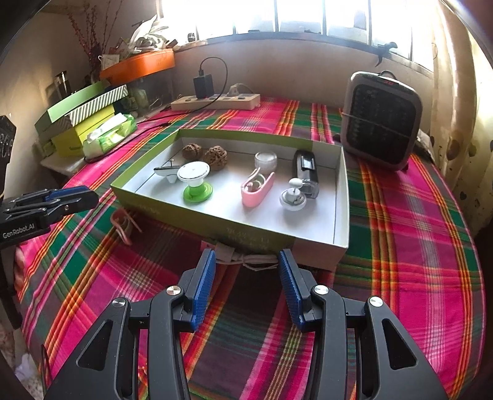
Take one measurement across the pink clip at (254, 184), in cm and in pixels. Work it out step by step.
Real span ~ 2.5 cm
Edges: (247, 179), (266, 194)
Apparent span = sqrt((266 - 247)**2 + (194 - 179)**2) = 24 px
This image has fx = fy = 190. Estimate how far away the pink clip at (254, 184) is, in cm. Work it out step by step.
Depth = focal length * real span / apparent span = 190 * 2.5 / 24 = 19.8 cm
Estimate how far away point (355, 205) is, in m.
0.18
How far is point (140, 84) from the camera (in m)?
0.44
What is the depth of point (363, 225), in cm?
16.3
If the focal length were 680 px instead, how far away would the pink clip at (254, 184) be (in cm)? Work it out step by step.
Depth = focal length * real span / apparent span = 680 * 2.5 / 24 = 70.8 cm
